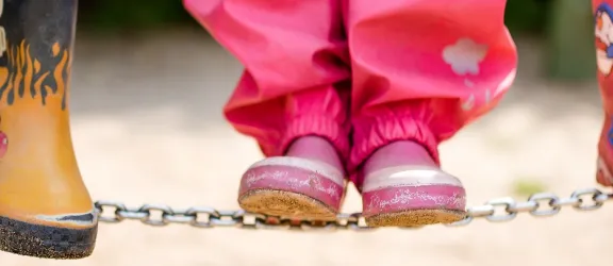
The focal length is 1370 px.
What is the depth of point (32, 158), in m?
1.03
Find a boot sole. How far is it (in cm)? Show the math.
Location: (415, 218)
Edges: (366, 220), (465, 215)
Span in the image = sqrt((465 - 366)^2 + (220 - 215)^2) = 99 px
Actual span: about 7.4 cm
Depth = focal length * actual span / span in the image = 1370 * 7.4 / 99 = 102.4 cm
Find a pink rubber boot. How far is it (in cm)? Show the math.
Location: (296, 182)
Edges: (238, 196), (343, 171)
Span in the image = sqrt((343 - 238)^2 + (196 - 171)^2) = 108 px
Actual span: about 8.0 cm
Depth = focal length * actual span / span in the image = 1370 * 8.0 / 108 = 101.5 cm
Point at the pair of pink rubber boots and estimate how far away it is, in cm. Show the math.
Location: (377, 181)
Edges: (241, 181), (464, 192)
Span in the image = sqrt((464 - 241)^2 + (192 - 181)^2) = 223 px
Actual span: about 16.8 cm
Depth = focal length * actual span / span in the image = 1370 * 16.8 / 223 = 103.2 cm
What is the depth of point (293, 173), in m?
1.02
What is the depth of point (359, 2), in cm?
108.9
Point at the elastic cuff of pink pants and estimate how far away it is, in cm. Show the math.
Location: (387, 135)
Edges: (353, 146), (429, 129)
Span in the image = sqrt((429 - 353)^2 + (146 - 129)^2) = 78 px
Actual span: about 6.3 cm
Depth = focal length * actual span / span in the image = 1370 * 6.3 / 78 = 110.7 cm
